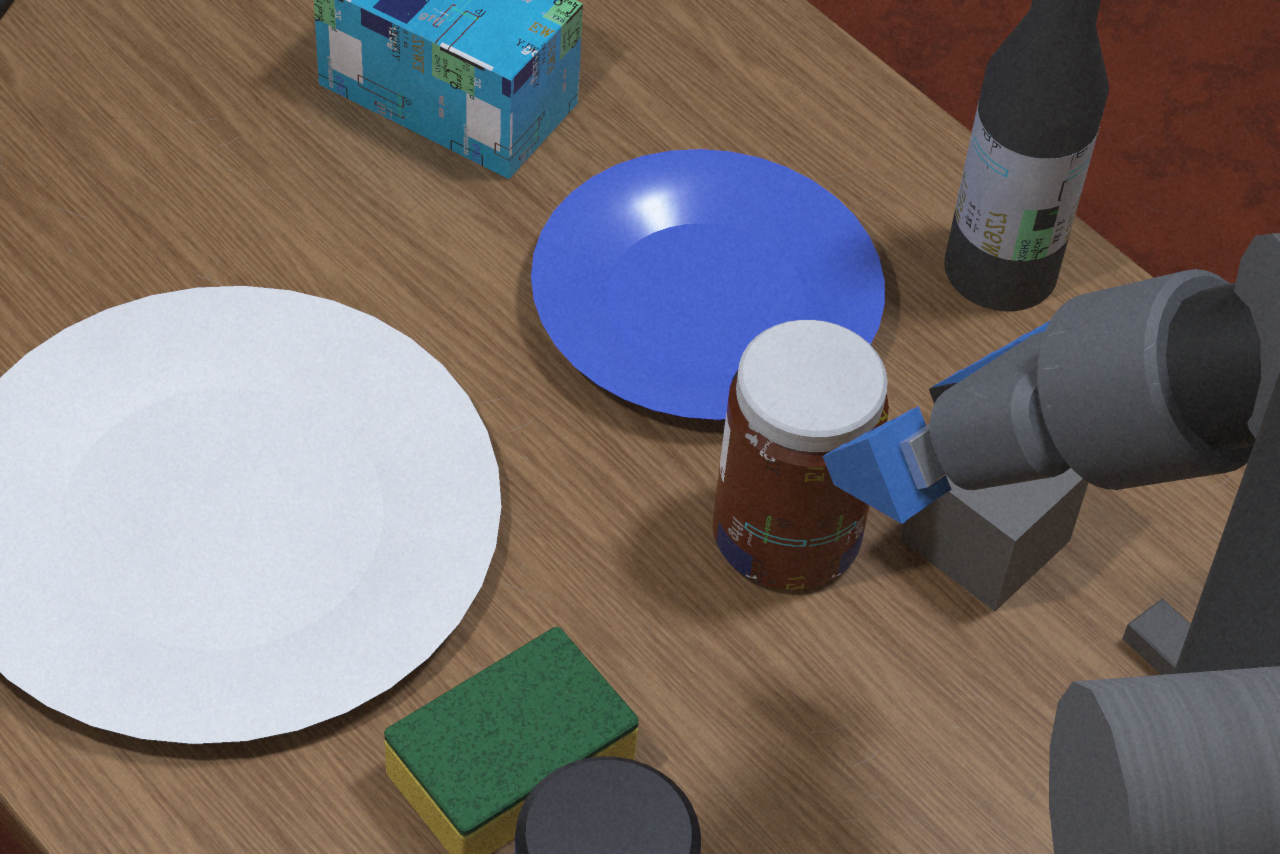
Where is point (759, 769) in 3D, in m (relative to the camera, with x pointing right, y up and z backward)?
(0.054, -0.155, -1.194)

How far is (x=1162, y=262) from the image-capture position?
245.5cm

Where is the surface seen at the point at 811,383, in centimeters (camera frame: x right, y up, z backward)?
(7.6, 1.9, -117.3)

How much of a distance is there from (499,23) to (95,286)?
9.74 inches

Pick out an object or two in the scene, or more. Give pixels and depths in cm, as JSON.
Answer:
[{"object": "jar", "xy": [782, 450], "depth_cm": 117.0}, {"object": "plate", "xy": [234, 513], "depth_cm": 125.9}]

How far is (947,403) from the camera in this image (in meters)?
0.988

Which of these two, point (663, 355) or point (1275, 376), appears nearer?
point (1275, 376)

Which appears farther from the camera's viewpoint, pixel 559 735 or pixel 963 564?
pixel 963 564

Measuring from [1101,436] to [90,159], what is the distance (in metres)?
0.658

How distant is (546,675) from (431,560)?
0.322 ft

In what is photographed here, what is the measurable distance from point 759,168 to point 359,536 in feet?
1.004

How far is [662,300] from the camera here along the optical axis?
4.442 ft

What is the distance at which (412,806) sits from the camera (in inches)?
46.08

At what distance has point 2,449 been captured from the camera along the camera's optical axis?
126.5cm

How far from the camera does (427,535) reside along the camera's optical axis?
4.100ft

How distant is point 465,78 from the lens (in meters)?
1.364

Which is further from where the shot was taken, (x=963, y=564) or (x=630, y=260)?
(x=630, y=260)

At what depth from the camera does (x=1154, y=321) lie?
0.929m
